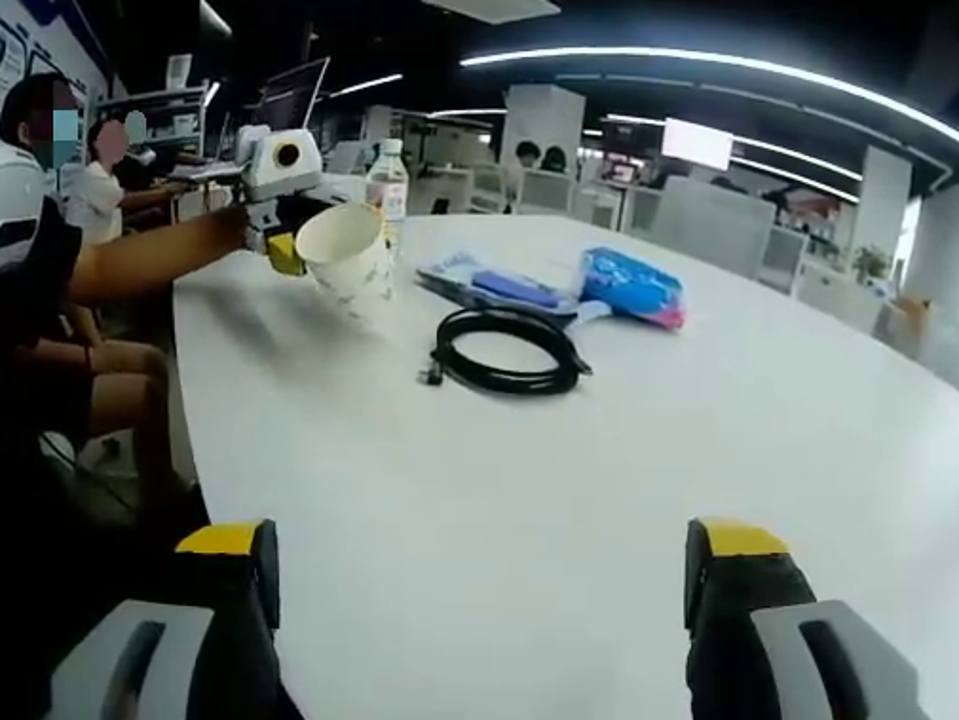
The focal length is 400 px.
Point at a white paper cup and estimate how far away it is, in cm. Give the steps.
Location: (342, 244)
Opposite edges: (310, 271), (387, 256)
Size in pixels = sqrt((387 - 310)**2 + (271 - 256)**2) = 78 px
True size ~ 5.7 cm
Distance from the camera = focal length * true size / size in pixels = 400 * 5.7 / 78 = 29.2 cm
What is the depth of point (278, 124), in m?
0.791
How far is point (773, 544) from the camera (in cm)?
7.0
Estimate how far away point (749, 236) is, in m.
1.169
